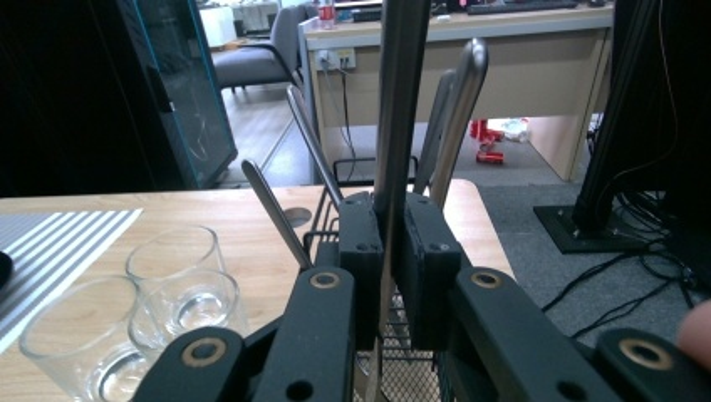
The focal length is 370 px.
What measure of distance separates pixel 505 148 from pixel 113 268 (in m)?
2.08

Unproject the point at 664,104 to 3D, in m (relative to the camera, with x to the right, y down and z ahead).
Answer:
(0.914, -0.286, 1.058)

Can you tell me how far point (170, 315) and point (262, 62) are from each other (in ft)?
10.52

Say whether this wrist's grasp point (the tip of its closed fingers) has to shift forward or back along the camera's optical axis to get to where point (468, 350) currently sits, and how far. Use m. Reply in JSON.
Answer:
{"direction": "back", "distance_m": 0.040}

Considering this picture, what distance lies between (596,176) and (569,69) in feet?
1.68

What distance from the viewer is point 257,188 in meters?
0.19

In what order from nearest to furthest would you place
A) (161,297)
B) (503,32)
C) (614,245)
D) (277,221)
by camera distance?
(277,221) → (161,297) → (614,245) → (503,32)

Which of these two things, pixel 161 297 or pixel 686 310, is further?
pixel 686 310

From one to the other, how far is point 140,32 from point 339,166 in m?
1.08

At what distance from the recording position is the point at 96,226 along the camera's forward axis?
1.677ft

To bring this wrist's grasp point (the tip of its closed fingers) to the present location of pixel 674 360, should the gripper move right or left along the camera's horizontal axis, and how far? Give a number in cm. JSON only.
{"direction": "right", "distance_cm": 4.0}

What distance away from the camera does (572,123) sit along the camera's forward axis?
163.6 centimetres

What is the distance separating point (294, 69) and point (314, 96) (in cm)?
196.6

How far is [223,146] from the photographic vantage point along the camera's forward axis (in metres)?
2.05

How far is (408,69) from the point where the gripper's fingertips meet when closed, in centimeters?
5.5

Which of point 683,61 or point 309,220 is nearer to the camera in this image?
point 309,220

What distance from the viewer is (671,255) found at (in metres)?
1.22

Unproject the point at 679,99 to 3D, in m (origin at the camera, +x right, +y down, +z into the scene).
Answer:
(0.920, -0.289, 1.017)

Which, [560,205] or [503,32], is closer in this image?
[503,32]

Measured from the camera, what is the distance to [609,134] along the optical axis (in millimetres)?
1175

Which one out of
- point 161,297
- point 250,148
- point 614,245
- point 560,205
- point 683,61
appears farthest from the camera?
point 250,148

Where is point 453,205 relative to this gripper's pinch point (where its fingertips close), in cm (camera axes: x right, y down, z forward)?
(12.1, -0.4, 36.2)

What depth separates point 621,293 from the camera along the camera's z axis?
1.13m

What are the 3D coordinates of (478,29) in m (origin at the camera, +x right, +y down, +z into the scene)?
(0.491, -0.677, 1.416)

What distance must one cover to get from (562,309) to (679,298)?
35.2 cm

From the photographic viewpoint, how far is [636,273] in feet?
3.92

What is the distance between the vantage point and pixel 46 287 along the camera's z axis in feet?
1.34
